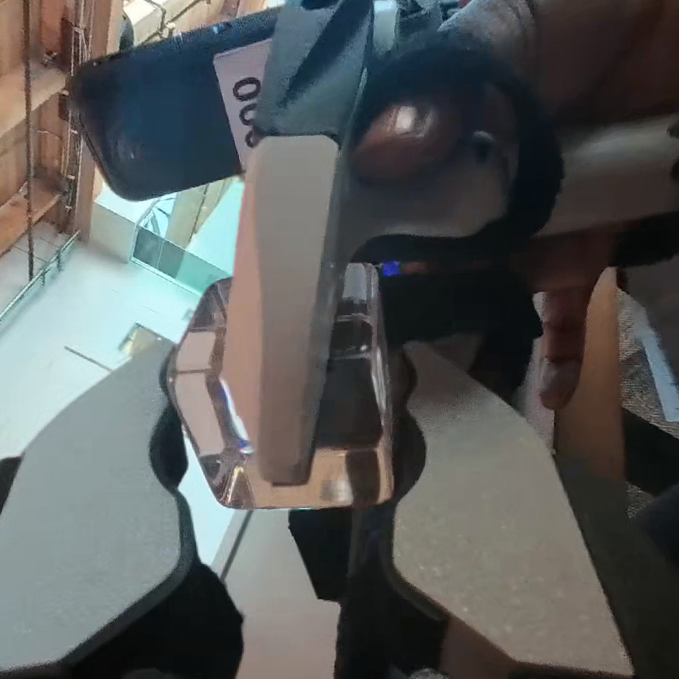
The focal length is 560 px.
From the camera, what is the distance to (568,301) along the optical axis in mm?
182

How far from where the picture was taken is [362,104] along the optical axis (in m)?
0.11

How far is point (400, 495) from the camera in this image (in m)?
0.10

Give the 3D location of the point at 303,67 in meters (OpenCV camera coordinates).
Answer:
(-0.007, -0.048, 0.104)

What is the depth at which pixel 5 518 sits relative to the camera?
74 millimetres

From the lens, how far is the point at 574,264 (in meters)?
0.16

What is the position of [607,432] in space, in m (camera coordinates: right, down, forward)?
(0.092, 0.034, 0.202)

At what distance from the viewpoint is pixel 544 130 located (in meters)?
0.10

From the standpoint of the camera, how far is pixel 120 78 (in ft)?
0.57

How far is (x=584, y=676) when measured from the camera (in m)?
0.06

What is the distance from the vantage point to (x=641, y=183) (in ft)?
0.40
